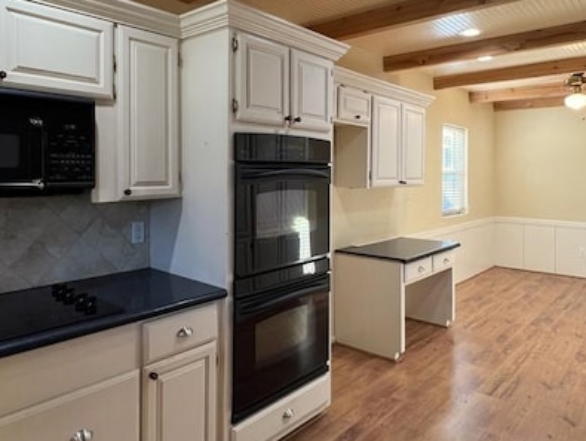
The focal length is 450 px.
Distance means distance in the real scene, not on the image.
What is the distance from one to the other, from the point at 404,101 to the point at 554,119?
3789 millimetres

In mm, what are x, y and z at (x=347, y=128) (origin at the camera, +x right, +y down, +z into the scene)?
(483, -823, 3975)

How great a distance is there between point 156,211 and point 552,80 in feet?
18.5

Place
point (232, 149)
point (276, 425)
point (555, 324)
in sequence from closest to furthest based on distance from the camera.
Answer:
point (232, 149)
point (276, 425)
point (555, 324)

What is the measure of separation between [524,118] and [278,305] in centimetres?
619

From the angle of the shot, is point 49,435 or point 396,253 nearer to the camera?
point 49,435

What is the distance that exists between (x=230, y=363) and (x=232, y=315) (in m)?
0.24

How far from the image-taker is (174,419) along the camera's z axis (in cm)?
209

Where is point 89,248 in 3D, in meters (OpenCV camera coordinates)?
(-1.07, 0.14, 2.38)

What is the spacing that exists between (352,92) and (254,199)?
1752 mm

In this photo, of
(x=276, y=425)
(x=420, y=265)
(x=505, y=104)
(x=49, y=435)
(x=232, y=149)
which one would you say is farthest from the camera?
(x=505, y=104)

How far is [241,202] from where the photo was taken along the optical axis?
224cm

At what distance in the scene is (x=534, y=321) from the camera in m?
4.90

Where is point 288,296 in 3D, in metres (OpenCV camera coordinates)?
(-0.03, 0.41, 2.58)

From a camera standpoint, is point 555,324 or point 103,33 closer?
point 103,33

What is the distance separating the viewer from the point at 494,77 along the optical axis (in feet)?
16.8

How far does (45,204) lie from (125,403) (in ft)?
3.33

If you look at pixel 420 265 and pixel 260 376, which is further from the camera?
pixel 420 265

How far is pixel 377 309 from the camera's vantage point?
12.9ft

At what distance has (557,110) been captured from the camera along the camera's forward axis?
675cm

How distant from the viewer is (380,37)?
4.00 m

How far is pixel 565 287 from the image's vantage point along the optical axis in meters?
6.29

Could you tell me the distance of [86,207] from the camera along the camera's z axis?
2349 millimetres
